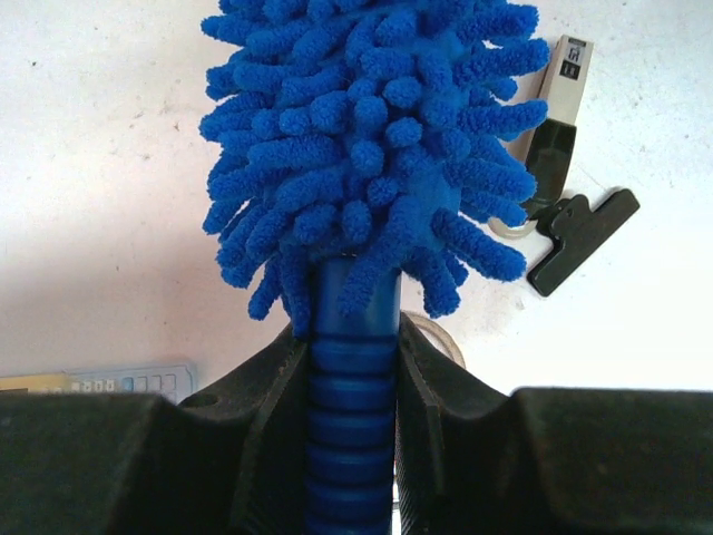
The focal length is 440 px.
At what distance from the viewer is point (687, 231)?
322 mm

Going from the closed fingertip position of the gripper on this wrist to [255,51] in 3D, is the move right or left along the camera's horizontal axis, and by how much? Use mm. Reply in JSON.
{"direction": "left", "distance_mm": 25}

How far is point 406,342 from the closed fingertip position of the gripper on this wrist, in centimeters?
3.8

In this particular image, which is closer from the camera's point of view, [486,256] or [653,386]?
[486,256]

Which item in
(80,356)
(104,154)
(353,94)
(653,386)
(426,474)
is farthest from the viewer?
(104,154)

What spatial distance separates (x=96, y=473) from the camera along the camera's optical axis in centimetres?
3.1

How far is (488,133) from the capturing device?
11.1cm

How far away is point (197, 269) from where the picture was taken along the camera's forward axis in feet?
1.12

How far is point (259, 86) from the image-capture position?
0.11 m

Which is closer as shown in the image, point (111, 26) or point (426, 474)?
point (426, 474)

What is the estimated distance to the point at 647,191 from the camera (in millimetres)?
329

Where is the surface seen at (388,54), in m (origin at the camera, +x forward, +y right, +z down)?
(0.103, 0.007, -0.050)

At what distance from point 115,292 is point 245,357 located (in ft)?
0.39

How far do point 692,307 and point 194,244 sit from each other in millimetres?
375

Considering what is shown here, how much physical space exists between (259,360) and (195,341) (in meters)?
0.25

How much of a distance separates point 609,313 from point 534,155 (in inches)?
5.21

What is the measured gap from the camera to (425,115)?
10.4 centimetres

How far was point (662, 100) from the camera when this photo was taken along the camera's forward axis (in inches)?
13.34

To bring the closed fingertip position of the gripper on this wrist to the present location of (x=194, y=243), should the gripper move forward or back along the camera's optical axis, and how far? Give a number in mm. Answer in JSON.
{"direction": "forward", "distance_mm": 194}

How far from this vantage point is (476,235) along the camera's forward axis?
4.20 inches

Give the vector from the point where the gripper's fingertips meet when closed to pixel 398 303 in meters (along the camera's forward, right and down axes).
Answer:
(-0.030, 0.013, -0.008)

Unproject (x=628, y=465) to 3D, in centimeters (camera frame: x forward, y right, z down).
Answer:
(3.1, 1.9, 1.4)

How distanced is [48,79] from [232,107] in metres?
0.36

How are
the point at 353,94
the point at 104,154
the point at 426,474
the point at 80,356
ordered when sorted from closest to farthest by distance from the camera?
the point at 426,474
the point at 353,94
the point at 80,356
the point at 104,154

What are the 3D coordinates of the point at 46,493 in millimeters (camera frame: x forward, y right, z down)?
(30, -21, 15)

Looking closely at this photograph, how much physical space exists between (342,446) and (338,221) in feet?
0.19

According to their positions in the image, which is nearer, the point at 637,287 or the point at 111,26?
the point at 637,287
